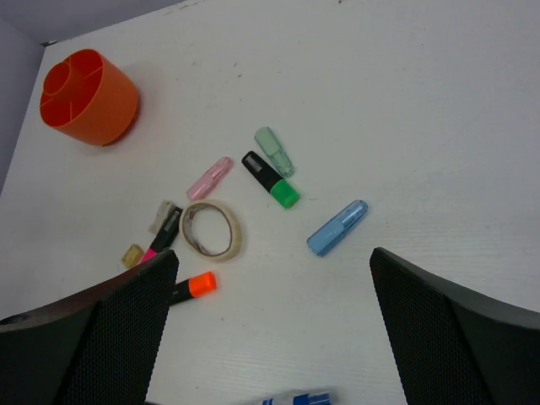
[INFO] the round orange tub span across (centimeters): 16.7
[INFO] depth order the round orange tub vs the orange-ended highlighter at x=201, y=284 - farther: round orange tub
